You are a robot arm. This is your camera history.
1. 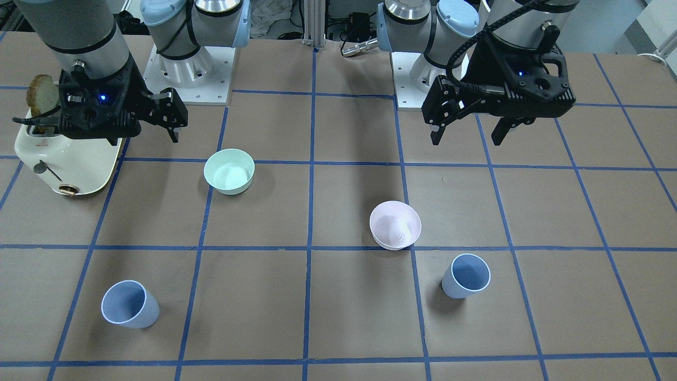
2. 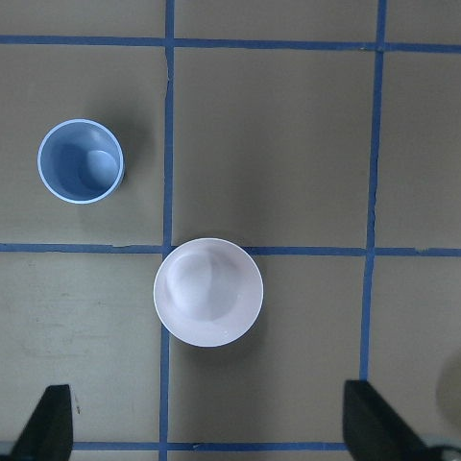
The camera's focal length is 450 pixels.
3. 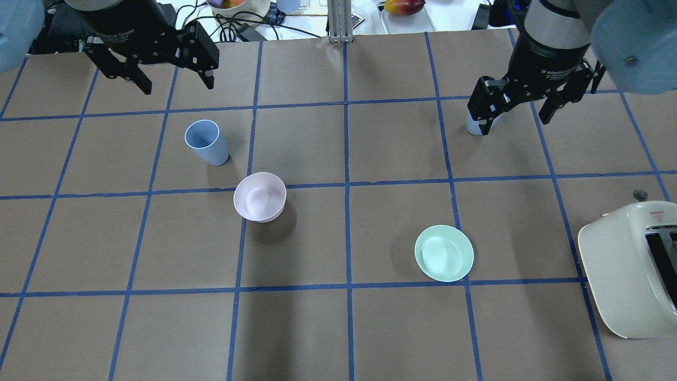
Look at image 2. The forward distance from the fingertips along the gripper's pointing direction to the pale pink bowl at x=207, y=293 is 14.3 inches.
